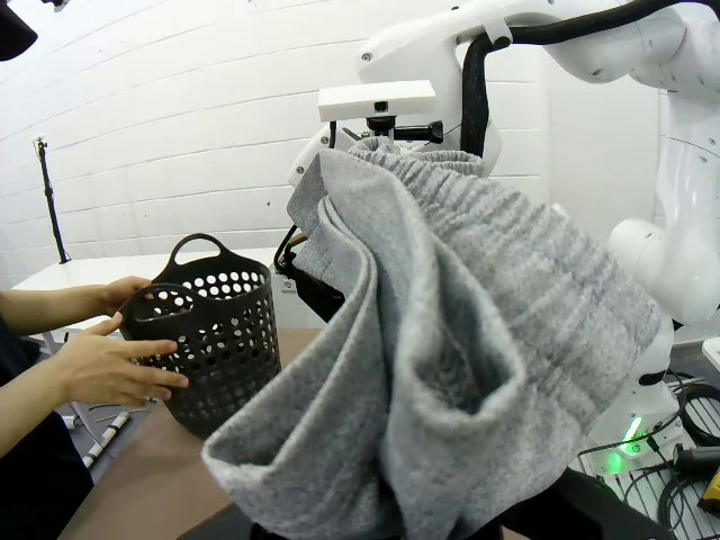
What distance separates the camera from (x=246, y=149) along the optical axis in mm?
1610

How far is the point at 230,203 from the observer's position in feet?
5.58

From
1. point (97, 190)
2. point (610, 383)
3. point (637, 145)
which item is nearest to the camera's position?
point (610, 383)

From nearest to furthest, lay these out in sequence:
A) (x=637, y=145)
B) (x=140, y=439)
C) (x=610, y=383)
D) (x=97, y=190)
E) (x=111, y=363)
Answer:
(x=610, y=383) → (x=111, y=363) → (x=140, y=439) → (x=637, y=145) → (x=97, y=190)

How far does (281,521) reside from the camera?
0.210 feet

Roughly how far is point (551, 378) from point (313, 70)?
1654 millimetres

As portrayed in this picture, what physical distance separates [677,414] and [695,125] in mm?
508

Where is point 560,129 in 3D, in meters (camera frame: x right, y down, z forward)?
(0.813, -0.586, 1.432)

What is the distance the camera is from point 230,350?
488 mm

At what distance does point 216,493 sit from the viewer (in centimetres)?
44.8

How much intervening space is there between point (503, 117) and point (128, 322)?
1526 millimetres

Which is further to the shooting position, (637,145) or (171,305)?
(637,145)

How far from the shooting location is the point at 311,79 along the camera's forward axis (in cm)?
149.4

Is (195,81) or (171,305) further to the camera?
(195,81)

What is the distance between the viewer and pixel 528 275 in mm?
81

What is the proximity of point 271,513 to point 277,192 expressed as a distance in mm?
1680

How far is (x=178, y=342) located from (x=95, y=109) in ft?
5.93

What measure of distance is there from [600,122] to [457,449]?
1773 mm

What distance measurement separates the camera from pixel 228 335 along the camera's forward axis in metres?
0.48

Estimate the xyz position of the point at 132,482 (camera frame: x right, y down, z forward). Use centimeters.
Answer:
(-31.5, 28.7, 45.1)

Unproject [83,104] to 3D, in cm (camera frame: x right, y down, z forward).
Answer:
(-138.2, -85.9, 157.9)

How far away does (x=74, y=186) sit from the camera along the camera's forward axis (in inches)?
68.92

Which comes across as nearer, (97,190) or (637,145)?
(637,145)
